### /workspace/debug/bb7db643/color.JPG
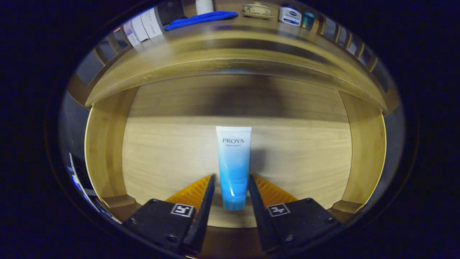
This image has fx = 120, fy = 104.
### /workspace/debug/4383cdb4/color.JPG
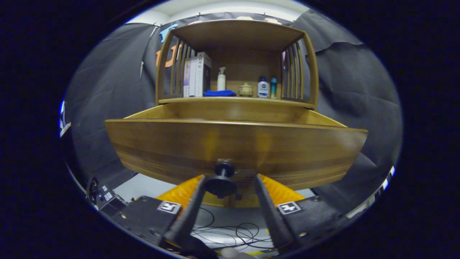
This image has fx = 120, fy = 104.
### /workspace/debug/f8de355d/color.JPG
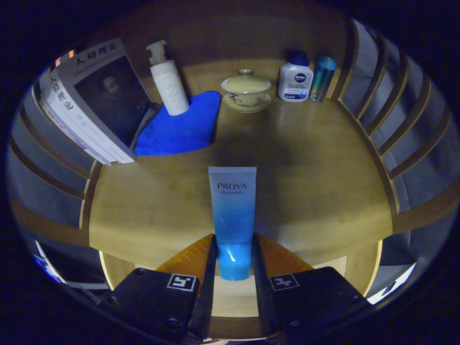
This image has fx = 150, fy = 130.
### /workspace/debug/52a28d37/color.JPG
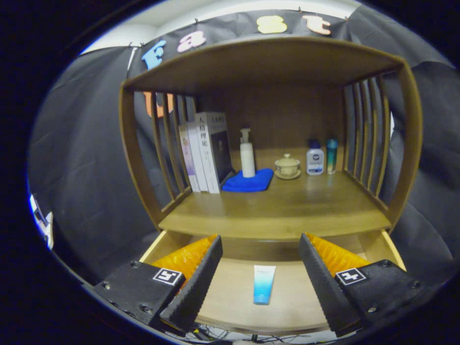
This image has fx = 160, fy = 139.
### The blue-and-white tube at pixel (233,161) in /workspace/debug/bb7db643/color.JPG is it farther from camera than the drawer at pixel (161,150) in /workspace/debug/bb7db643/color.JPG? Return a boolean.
False

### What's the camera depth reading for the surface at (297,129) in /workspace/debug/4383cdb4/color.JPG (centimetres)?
12.6

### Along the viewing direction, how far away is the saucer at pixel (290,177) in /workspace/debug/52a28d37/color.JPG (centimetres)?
47.7

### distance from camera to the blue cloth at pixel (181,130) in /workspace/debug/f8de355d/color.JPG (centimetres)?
22.9

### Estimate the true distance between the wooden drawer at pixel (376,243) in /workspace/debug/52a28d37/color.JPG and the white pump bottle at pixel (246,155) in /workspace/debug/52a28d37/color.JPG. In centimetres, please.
47.6

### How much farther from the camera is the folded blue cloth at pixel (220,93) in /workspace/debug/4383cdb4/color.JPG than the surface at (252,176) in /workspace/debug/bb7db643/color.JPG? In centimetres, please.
37.6

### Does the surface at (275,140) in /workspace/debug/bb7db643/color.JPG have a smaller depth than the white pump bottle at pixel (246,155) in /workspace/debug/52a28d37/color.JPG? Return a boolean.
True

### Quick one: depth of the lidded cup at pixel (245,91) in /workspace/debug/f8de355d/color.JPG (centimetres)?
20.0

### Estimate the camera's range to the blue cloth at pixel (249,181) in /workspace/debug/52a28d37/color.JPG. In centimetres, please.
47.9

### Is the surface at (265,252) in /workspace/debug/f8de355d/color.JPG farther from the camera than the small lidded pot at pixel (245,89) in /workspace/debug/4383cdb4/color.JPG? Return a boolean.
False

